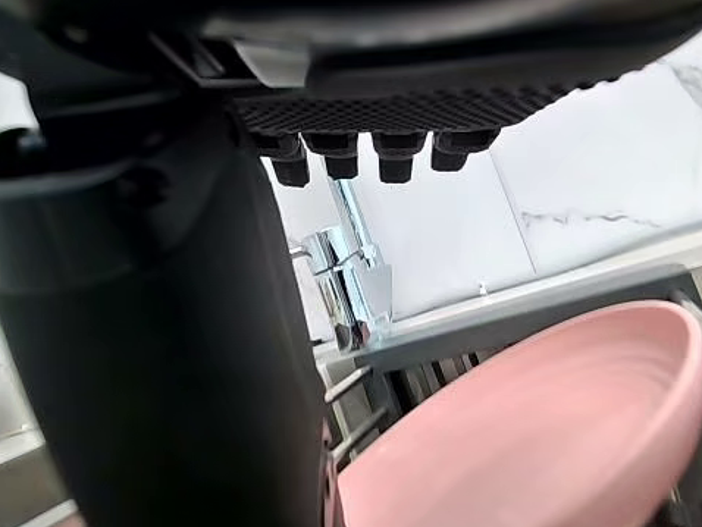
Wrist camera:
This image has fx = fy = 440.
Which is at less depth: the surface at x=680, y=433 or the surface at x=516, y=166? The surface at x=680, y=433.
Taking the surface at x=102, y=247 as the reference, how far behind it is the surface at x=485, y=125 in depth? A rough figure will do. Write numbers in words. Thirty-three millimetres.
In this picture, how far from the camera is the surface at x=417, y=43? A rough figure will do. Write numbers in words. Fifty millimetres.
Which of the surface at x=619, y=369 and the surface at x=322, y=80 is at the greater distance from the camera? The surface at x=619, y=369.
